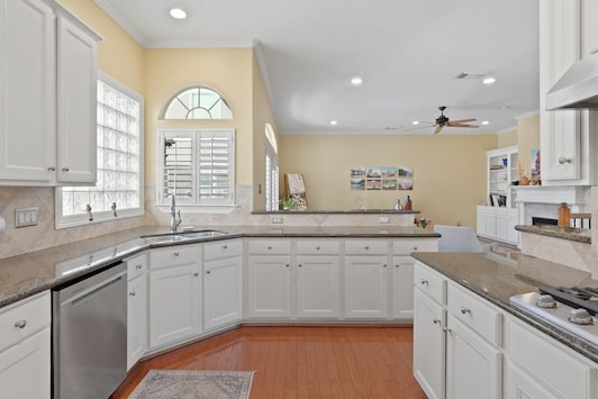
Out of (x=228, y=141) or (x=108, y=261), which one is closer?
(x=108, y=261)

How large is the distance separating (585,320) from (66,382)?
2117 mm

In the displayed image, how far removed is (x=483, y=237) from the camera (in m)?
9.03

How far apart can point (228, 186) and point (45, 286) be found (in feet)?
7.58

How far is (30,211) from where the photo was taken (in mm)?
2109

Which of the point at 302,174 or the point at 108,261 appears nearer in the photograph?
the point at 108,261

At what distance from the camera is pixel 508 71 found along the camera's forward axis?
4.63 meters

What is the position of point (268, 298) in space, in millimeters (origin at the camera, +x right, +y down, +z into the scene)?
(-299, 941, 3360)

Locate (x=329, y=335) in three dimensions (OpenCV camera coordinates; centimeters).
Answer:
(28, 123, 323)

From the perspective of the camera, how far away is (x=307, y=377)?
8.25ft

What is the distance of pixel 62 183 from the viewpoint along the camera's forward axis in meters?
2.01

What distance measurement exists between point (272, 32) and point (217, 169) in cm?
151

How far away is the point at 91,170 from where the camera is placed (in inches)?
89.6

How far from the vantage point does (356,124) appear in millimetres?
8342

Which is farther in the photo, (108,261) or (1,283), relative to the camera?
(108,261)

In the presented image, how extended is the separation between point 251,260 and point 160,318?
95 cm

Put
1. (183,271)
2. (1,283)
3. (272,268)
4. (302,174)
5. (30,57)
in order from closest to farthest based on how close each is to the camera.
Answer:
(1,283), (30,57), (183,271), (272,268), (302,174)

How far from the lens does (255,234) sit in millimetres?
3282

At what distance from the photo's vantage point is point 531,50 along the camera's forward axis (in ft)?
12.9

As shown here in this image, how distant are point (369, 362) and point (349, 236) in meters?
1.07

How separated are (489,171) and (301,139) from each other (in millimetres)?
5007

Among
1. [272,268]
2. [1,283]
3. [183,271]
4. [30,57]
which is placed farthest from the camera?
[272,268]

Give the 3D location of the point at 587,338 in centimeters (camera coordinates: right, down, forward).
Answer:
(81, 39, 102)
